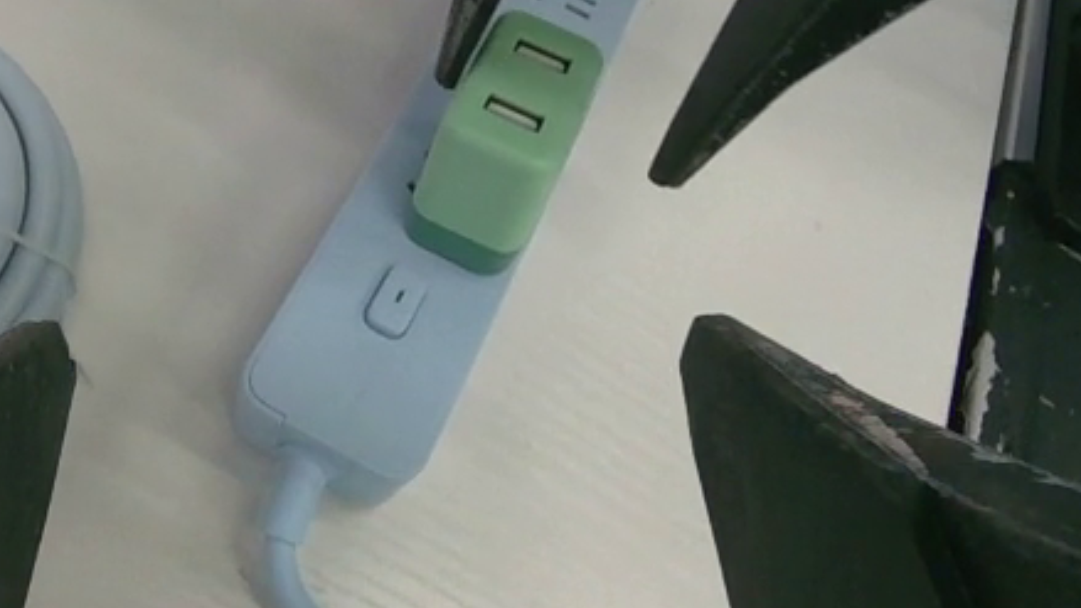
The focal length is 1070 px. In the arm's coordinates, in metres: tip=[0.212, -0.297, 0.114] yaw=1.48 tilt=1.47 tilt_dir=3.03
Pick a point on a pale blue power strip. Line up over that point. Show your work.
Pale blue power strip: pixel (355, 375)
Where the gripper would land: (286, 533)
Error right in the image ≈ 0.011 m
Error up in the image ≈ 0.030 m
Image right, in the arm's axes = (cos(yaw), sin(yaw)) = (cos(1.48), sin(1.48)) = (0.091, 0.996)
Image up, in the arm's axes = (-sin(yaw), cos(yaw)) = (-0.996, 0.091)
Move = error right * image right + error up * image up = 0.011 * (0.091, 0.996) + 0.030 * (-0.996, 0.091) = (-0.029, 0.014) m
Goal = tip + move = (0.212, -0.297) + (-0.029, 0.014) = (0.183, -0.283) m
Distance to move = sqrt((-0.029)^2 + 0.014^2) = 0.032 m
Lined up before the move (within 0.02 m)? 0.032 >= 0.02, so no
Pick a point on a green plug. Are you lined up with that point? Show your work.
Green plug: pixel (523, 94)
Where the gripper would land: (286, 533)
Error right in the image ≈ 0.036 m
Error up in the image ≈ 0.076 m
Image right, in the arm's axes = (cos(yaw), sin(yaw)) = (cos(1.48), sin(1.48)) = (0.091, 0.996)
Image up, in the arm's axes = (-sin(yaw), cos(yaw)) = (-0.996, 0.091)
Move = error right * image right + error up * image up = 0.036 * (0.091, 0.996) + 0.076 * (-0.996, 0.091) = (-0.072, 0.043) m
Goal = tip + move = (0.212, -0.297) + (-0.072, 0.043) = (0.140, -0.254) m
Distance to move = sqrt((-0.072)^2 + 0.043^2) = 0.084 m
Lined up (within 0.02 m)? 0.084 >= 0.02, so no
